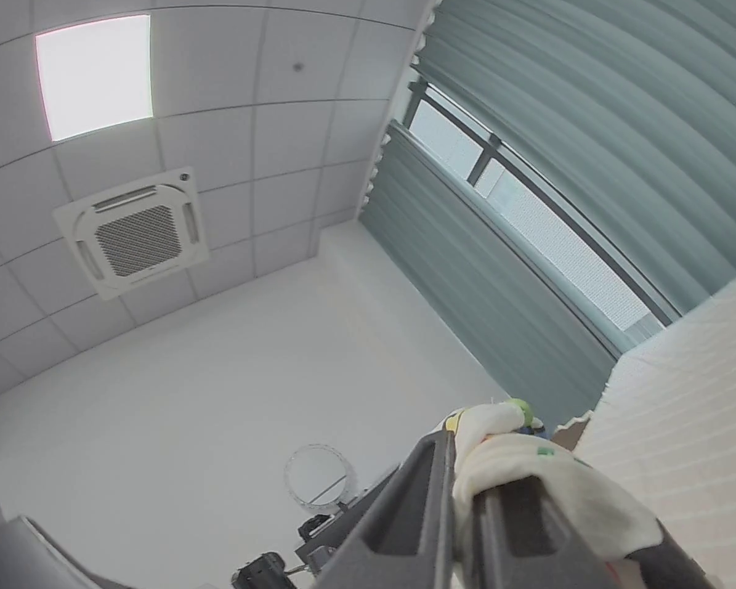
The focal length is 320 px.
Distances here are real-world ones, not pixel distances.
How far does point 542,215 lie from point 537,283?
475mm

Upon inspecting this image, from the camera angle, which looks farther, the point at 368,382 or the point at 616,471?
the point at 368,382

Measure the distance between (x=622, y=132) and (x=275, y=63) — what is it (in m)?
2.06

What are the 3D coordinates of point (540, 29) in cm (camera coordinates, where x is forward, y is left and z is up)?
(125.9, -88.9, 151.8)

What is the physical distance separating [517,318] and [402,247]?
1.33 meters

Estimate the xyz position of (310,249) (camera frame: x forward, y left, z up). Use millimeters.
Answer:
(3492, 633, 479)

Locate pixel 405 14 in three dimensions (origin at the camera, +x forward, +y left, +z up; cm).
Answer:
(175.7, -14.6, 195.2)

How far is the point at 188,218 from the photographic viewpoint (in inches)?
88.91

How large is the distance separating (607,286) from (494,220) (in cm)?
90.9

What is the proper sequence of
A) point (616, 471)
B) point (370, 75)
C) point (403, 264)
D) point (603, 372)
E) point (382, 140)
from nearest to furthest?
1. point (616, 471)
2. point (603, 372)
3. point (370, 75)
4. point (382, 140)
5. point (403, 264)

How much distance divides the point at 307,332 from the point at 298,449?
1.04 meters

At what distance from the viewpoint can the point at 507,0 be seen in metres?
1.32

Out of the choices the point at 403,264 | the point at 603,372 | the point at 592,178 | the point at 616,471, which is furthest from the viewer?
the point at 403,264

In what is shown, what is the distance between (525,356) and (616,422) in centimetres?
145.5

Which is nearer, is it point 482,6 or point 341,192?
point 482,6

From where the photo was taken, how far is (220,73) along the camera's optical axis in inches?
62.08

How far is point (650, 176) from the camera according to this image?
44.26 inches

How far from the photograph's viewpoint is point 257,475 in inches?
91.31

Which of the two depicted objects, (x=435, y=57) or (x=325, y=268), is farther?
(x=325, y=268)

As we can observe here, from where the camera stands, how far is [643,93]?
984 millimetres

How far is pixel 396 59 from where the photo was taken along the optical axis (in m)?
2.07

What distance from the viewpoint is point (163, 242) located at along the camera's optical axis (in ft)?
7.45

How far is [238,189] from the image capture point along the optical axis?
2344 millimetres
